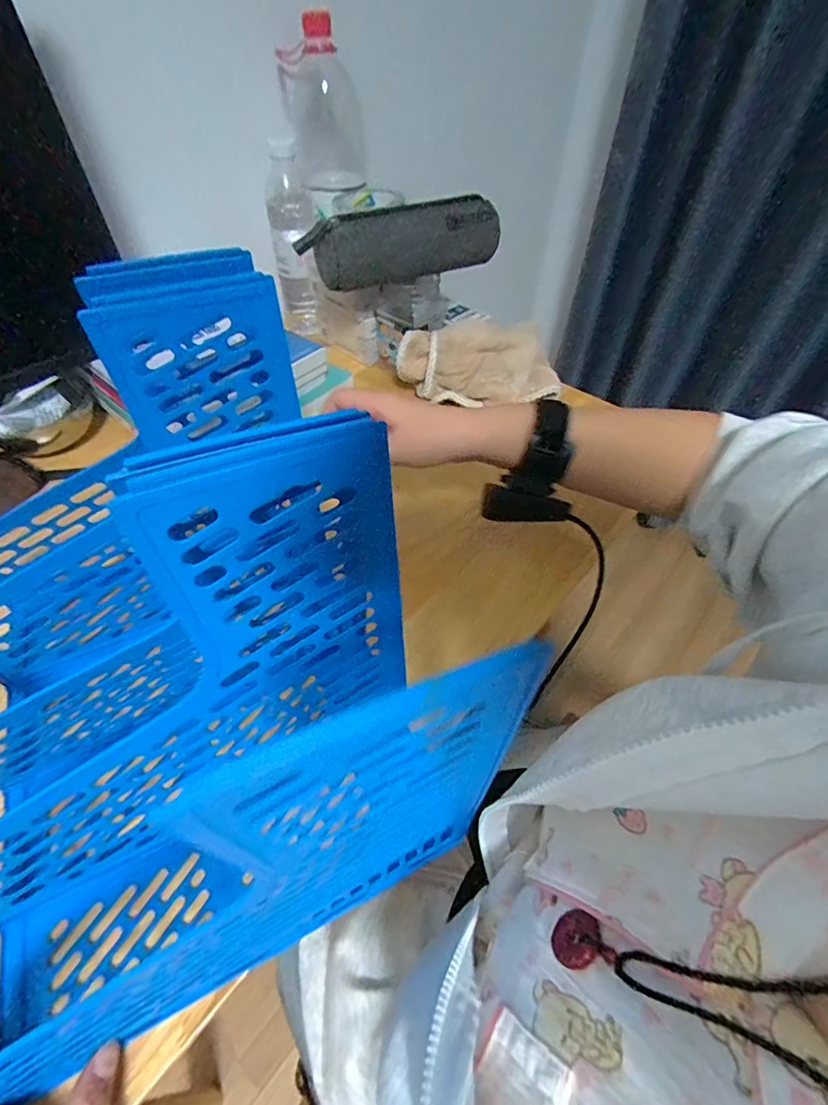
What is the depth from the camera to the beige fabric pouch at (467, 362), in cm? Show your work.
Edge pixels: (395, 371), (546, 355)
Actual size parallel to the image plane ≈ 18.3 cm
Apparent size = √((546 - 395)² + (371 - 355)²) = 152 px
Focal length ≈ 480 px
Distance = focal length · actual size / apparent size = 480 · 18.3 / 152 = 57.8 cm
